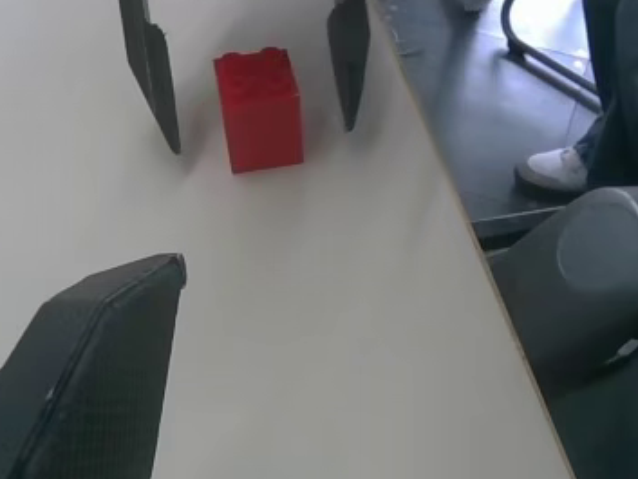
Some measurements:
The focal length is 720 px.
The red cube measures 28mm across.
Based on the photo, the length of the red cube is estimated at 45mm.
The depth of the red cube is 267mm.
